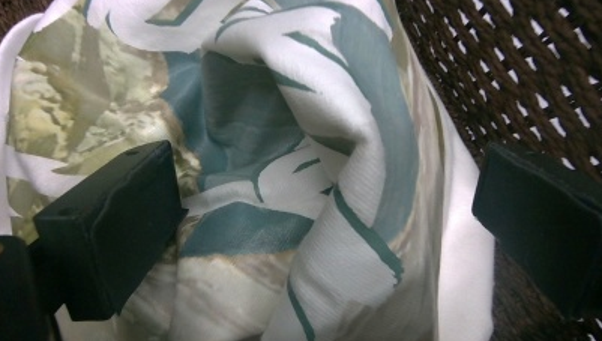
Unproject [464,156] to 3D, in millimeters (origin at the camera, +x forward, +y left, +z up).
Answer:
(151, -77, 6)

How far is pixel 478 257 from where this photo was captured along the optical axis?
131mm

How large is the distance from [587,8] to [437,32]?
6.9 cm

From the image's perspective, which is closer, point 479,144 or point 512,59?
point 512,59

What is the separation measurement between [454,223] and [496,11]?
9.1cm

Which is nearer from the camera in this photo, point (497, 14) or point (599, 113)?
point (599, 113)

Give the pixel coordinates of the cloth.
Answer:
(304, 176)

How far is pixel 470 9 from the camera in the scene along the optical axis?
146 mm

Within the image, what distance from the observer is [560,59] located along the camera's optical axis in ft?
0.391

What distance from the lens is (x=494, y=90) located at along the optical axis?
150mm

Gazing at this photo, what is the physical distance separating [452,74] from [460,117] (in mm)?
24

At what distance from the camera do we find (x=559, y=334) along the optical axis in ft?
0.534

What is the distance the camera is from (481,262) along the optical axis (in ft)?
0.428

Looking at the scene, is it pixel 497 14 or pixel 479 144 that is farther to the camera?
pixel 479 144

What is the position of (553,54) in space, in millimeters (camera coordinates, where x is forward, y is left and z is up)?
(121, -96, 44)

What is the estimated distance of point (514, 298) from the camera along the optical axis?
16.5cm

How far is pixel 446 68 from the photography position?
172 mm

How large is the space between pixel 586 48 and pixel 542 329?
13.6cm
